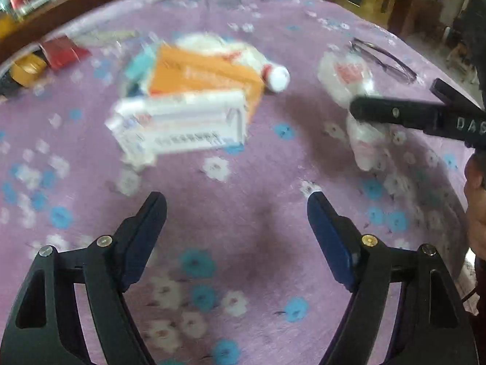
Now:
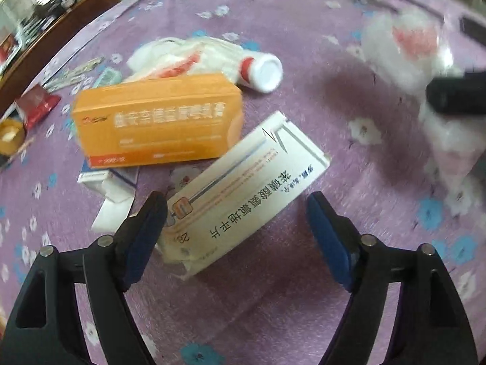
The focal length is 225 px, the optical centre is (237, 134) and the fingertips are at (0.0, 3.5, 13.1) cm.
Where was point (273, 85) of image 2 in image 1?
[280, 88]
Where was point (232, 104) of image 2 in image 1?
[256, 88]
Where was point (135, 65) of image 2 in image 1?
[186, 45]
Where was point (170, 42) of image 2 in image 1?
[215, 38]
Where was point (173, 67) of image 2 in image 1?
[220, 54]
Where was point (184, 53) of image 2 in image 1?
[229, 47]
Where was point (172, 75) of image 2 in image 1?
[220, 59]
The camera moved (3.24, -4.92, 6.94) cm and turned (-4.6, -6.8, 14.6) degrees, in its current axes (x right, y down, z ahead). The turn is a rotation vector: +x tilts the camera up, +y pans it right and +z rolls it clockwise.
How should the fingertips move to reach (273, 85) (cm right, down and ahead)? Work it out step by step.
Match in image 1: (280, 88)
Lens distortion: small
With the camera's turn undone = (280, 88) rotated by (4.6, 6.8, -14.6) degrees = (293, 54)
Parallax in y = 54 - 85 = -31 px
Pixels from centre = 54 - 134 = -80 px
Depth = (focal length * move down - pixels from centre * move ahead) / parallax = (225 * (-4.92) - (-80) * 6.94) / (-31) = (-1107 - (-555.2)) / (-31) = -551.8 / (-31) = 17.8 cm
Right of the camera = (x - centre x) * depth / focal length = (273 - 237) * 17.8 / 225 = 2.8 cm
Down from the camera = (y - centre y) * depth / focal length = (85 - 134) * 17.8 / 225 = -3.9 cm
Offset = (right, down, depth) - fingertips = (2.8, -3.9, 17.8) - (0.0, 3.5, 13.1) = (2.8, -7.4, 4.7) cm
Between the fingers? no
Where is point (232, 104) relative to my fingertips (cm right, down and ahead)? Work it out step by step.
Match in image 1: (256, 88)
Lens distortion: small
With the camera's turn undone = (256, 88) rotated by (4.6, 6.8, -14.6) degrees = (269, 61)
Parallax in y = 61 - 104 = -43 px
Pixels from centre = 61 - 134 = -73 px
Depth = (focal length * move down - pixels from centre * move ahead) / parallax = (225 * (-4.92) - (-73) * 6.94) / (-43) = (-1107 - (-506.62)) / (-43) = -600.38 / (-43) = 14.0 cm
Right of the camera = (x - centre x) * depth / focal length = (232 - 237) * 14.0 / 225 = -0.3 cm
Down from the camera = (y - centre y) * depth / focal length = (104 - 134) * 14.0 / 225 = -1.9 cm
Offset = (right, down, depth) - fingertips = (-0.3, -1.9, 14.0) - (0.0, 3.5, 13.1) = (-0.3, -5.4, 0.9) cm
Between the fingers? no
